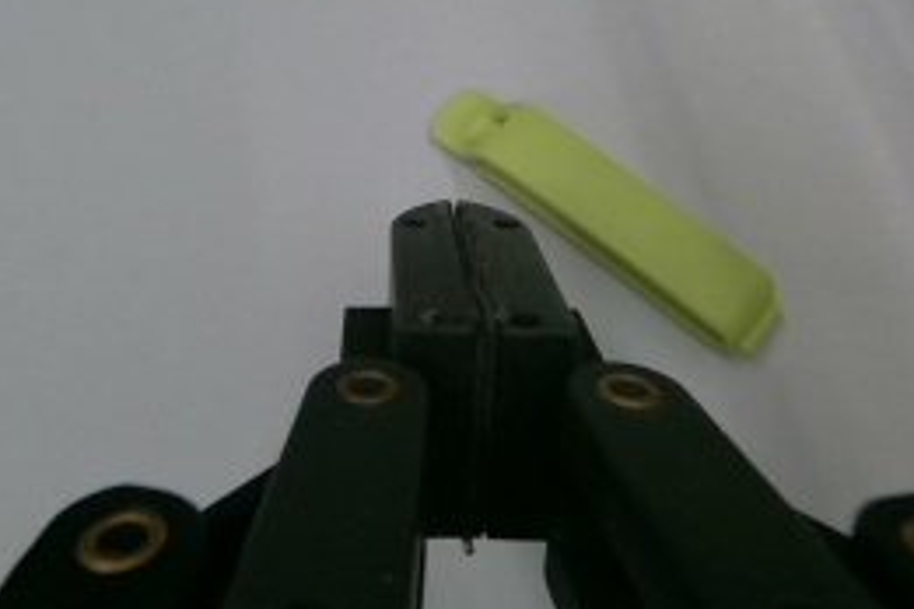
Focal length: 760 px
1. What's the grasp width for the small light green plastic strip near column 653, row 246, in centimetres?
1.5 centimetres
